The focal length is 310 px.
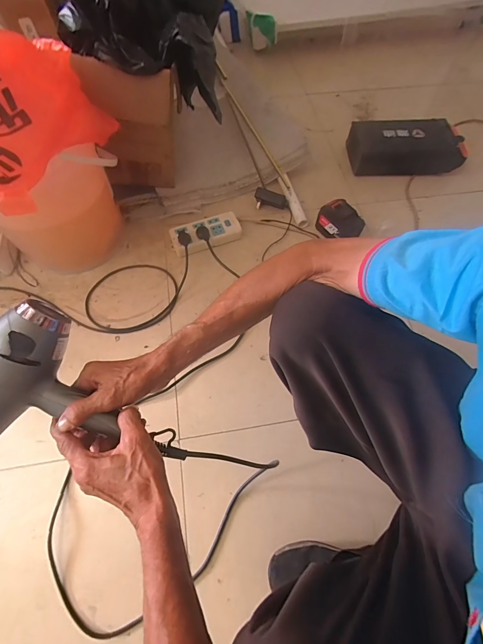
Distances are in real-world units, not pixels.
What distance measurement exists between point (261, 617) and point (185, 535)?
36.1 cm

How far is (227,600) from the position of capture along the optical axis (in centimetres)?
52.3

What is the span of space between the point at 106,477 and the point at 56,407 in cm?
10.3

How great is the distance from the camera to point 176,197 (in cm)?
87.3

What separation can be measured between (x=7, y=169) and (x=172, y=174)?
434mm

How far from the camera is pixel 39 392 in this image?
0.342 metres

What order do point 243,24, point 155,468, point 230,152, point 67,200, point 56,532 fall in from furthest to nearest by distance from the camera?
point 243,24
point 230,152
point 67,200
point 56,532
point 155,468

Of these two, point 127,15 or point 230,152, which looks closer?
point 127,15

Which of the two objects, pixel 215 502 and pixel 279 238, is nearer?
pixel 215 502

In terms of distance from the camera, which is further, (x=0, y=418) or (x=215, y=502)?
(x=215, y=502)

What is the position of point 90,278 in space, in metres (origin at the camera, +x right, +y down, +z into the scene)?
(-0.382, -0.109, 0.788)

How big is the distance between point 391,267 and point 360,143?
819 mm

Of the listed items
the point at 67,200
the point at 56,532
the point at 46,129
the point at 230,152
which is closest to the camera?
the point at 46,129

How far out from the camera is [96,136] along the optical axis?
0.589m

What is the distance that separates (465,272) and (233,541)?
573 millimetres

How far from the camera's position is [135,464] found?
31.0 cm

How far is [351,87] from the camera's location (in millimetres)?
1088

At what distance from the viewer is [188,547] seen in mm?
545

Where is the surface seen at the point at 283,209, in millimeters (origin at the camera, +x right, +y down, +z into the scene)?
(118, -314, 874)

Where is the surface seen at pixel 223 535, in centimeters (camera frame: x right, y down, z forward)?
(-3.3, 38.8, 56.7)

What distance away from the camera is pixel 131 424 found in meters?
0.329

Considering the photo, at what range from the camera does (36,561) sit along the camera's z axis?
1.807 feet
